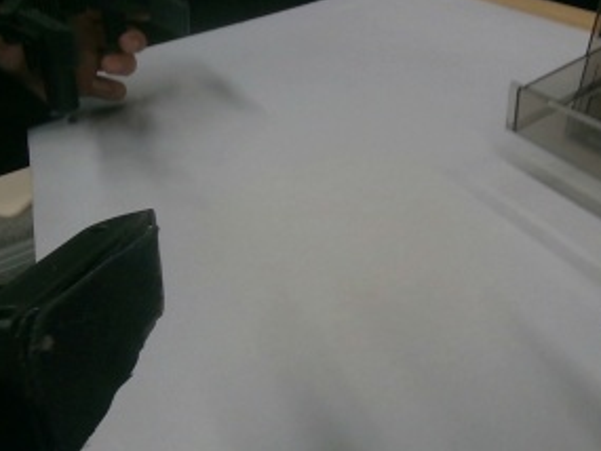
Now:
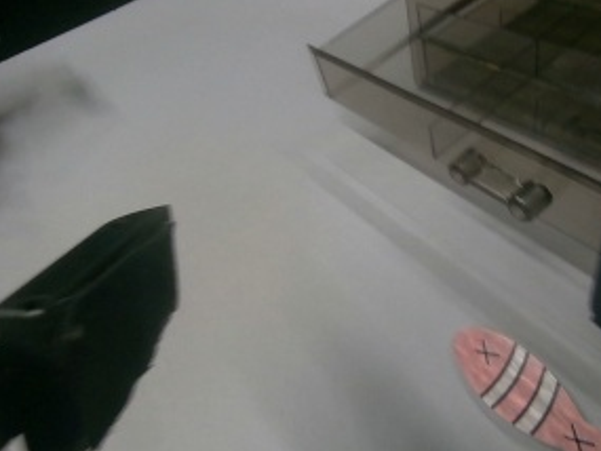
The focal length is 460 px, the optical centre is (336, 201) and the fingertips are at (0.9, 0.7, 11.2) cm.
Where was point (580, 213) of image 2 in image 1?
out of view
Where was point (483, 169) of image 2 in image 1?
out of view
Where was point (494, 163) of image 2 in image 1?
out of view
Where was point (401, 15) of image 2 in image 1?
[578, 73]
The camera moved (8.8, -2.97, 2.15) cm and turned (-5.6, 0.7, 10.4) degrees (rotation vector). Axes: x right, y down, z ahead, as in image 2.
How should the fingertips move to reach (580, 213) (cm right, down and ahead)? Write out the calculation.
Same point in image 1: out of view, so can't triangulate
Depth ≈ 13.8 cm
Right of the camera = (x - centre x) · depth / focal length = (580 - 336) · 13.8 / 460 = 7.3 cm
Down from the camera = (y - centre y) · depth / focal length = (213 - 201) · 13.8 / 460 = 0.4 cm
From the fingertips = (right, down, depth) - fingertips = (7.3, 0.4, 13.8) - (0.9, 0.7, 11.2) = (6.4, -0.3, 2.6) cm
If I closed now, would that point be between the fingertips? no
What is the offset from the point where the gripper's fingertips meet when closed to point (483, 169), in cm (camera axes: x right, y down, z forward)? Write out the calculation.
Same point in image 1: out of view, so can't triangulate
Depth ≈ 15.6 cm
Right of the camera = (x - centre x) · depth / focal length = (483 - 336) · 15.6 / 460 = 5.0 cm
Down from the camera = (y - centre y) · depth / focal length = (169 - 201) · 15.6 / 460 = -1.1 cm
From the fingertips = (right, down, depth) - fingertips = (5.0, -1.1, 15.6) - (0.9, 0.7, 11.2) = (4.1, -1.8, 4.4) cm
If I closed now, would that point be between the fingertips? no
